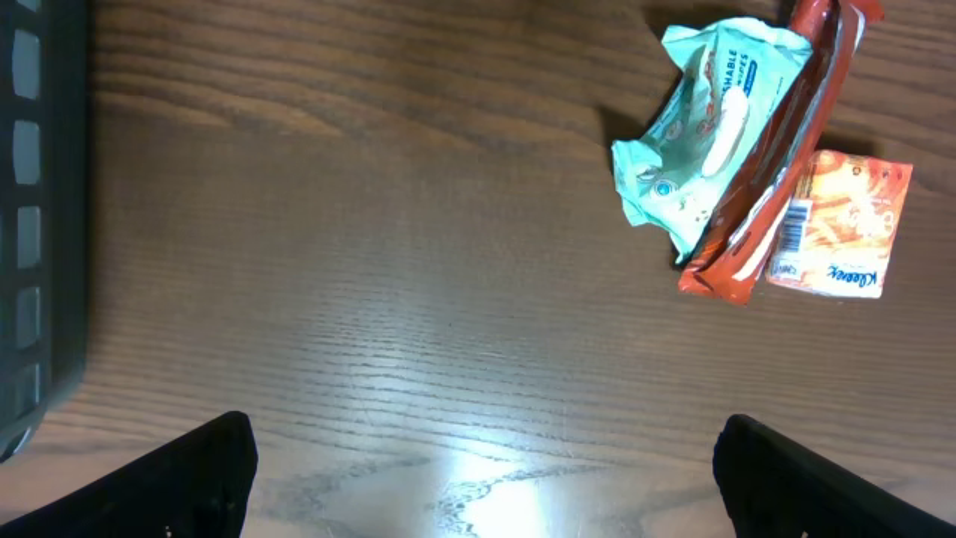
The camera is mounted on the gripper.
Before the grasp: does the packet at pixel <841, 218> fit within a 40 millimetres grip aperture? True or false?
false

